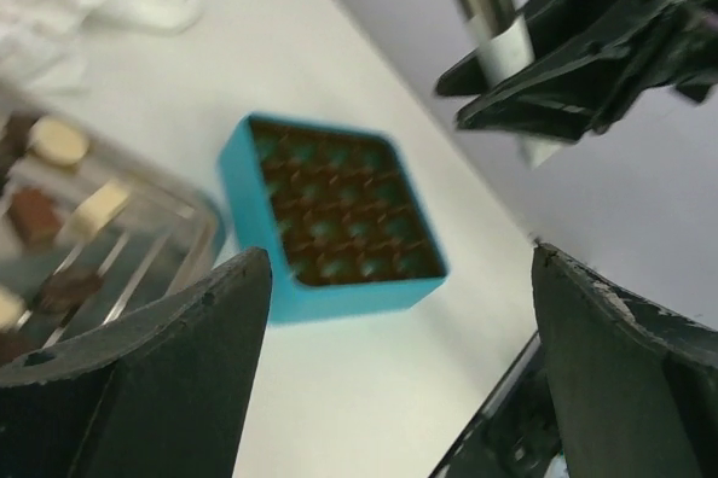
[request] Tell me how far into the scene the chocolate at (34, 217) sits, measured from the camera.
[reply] 346 millimeters
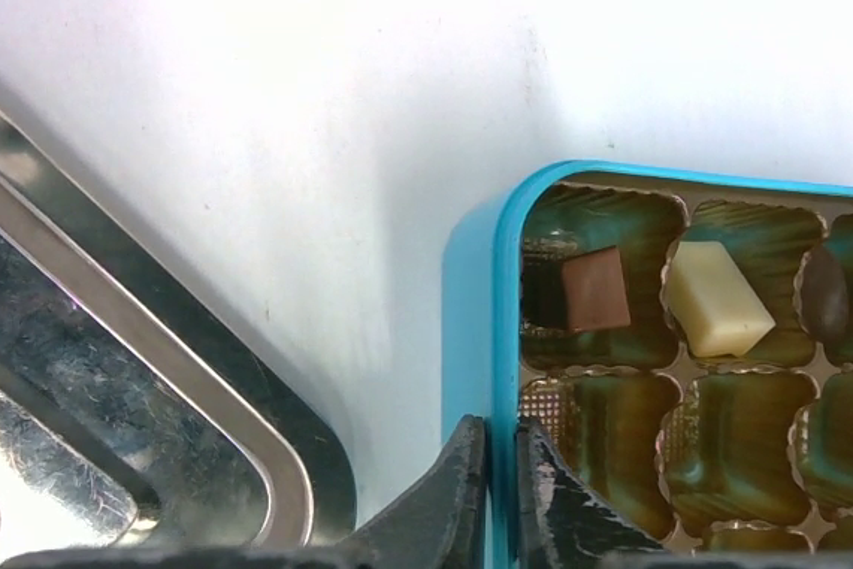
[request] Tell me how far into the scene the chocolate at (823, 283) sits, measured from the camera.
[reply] 186 millimeters
